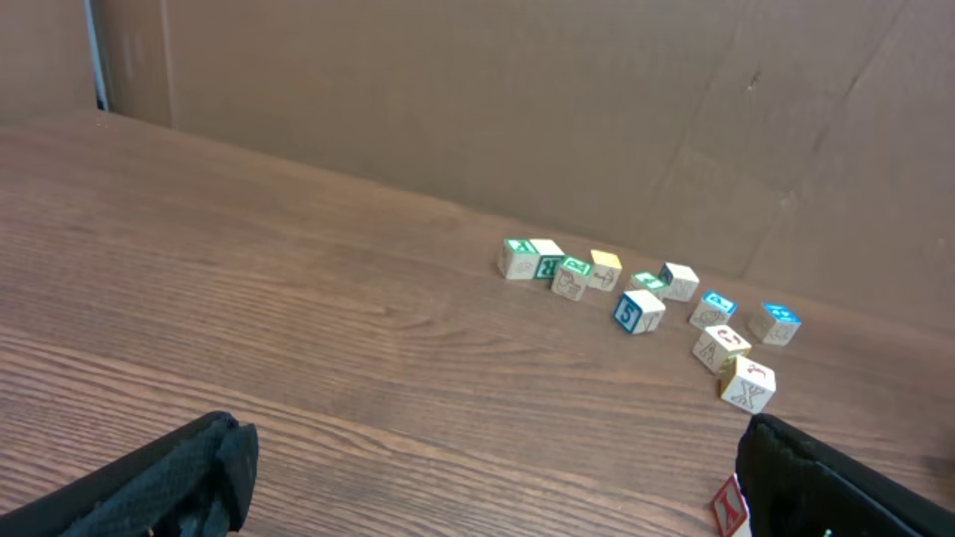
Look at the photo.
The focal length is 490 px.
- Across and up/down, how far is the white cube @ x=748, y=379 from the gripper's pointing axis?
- right 21.6cm, down 17.5cm
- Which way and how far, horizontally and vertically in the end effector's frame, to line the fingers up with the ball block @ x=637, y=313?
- right 14.7cm, down 16.0cm
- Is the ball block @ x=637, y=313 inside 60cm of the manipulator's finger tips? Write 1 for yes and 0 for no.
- 1
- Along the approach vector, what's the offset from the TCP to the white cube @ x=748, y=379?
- 23.7cm
